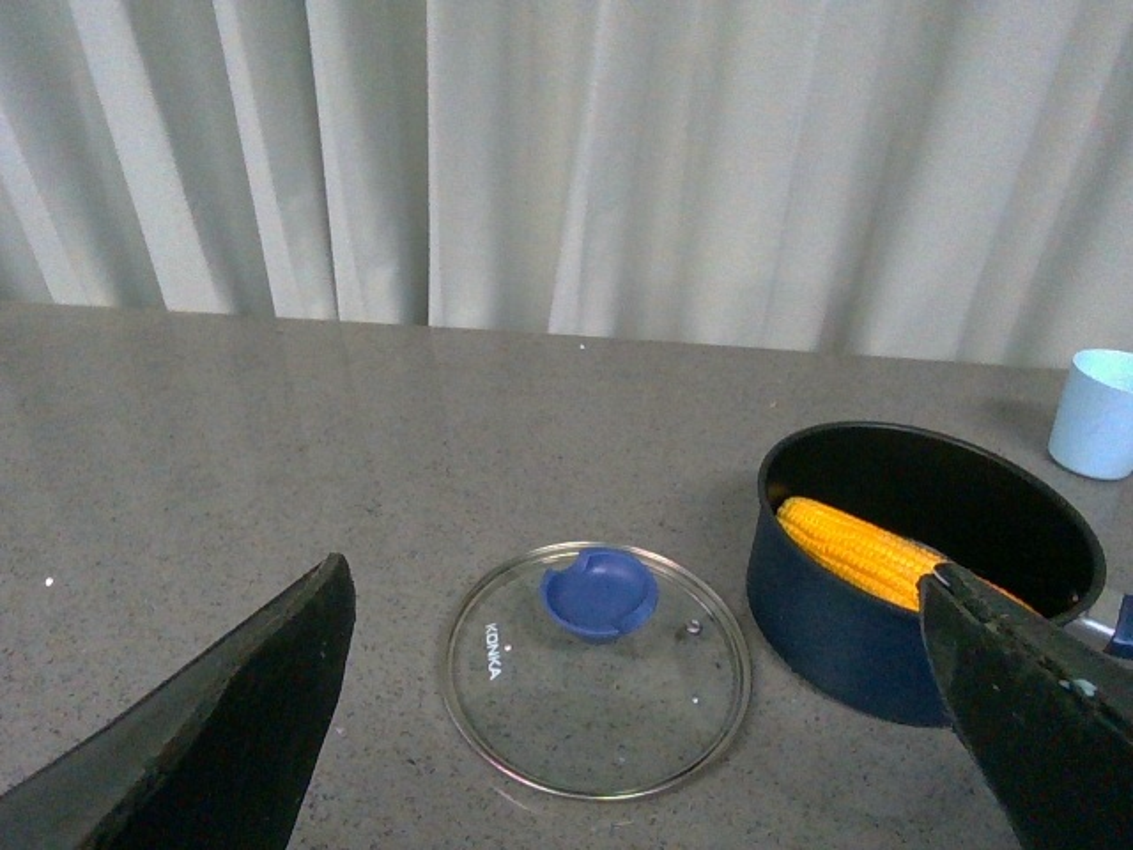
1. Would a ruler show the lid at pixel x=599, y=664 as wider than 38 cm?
no
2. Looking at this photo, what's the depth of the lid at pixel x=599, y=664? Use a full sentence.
The lid at pixel x=599, y=664 sits 38.4 cm from the camera.
